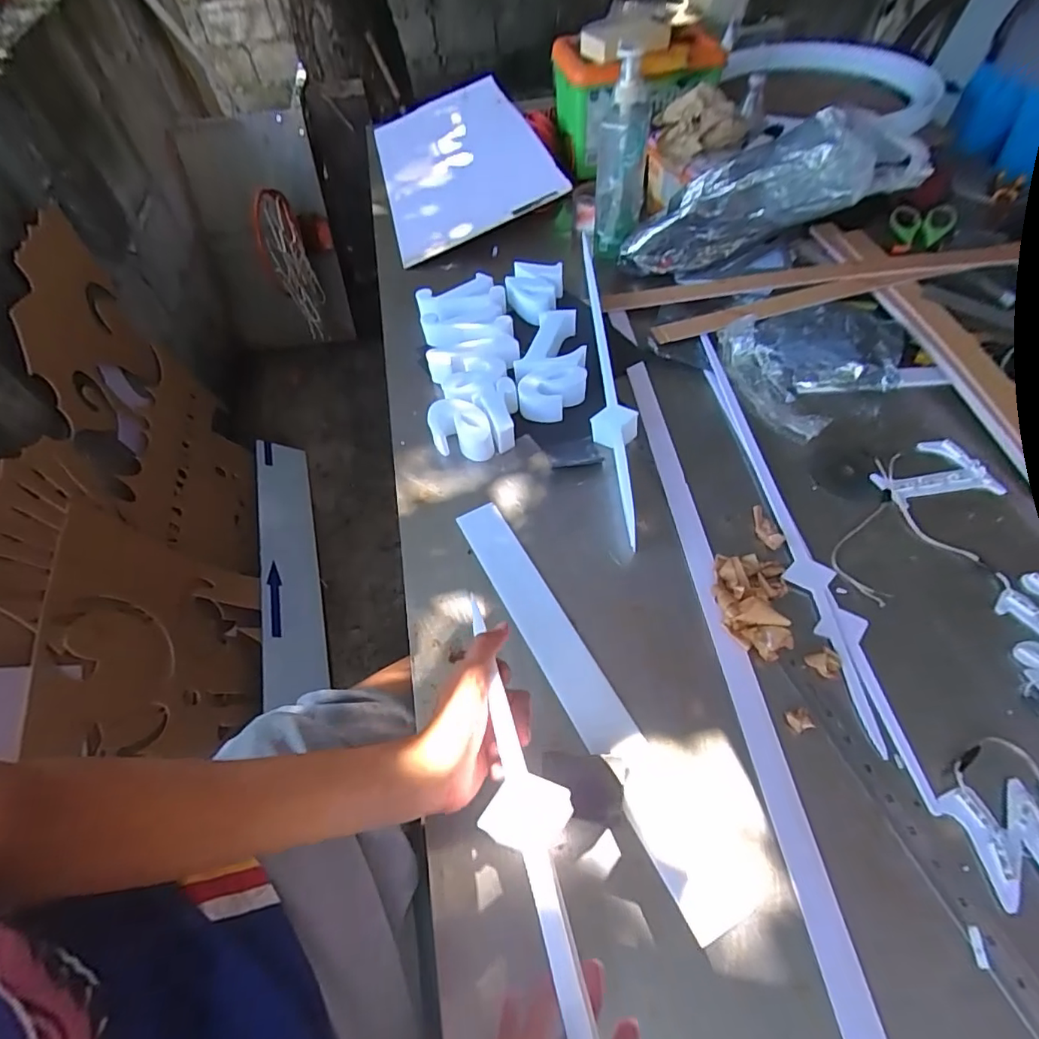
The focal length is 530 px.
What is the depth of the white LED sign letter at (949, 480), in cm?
62.6
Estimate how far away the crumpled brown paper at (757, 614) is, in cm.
52.6
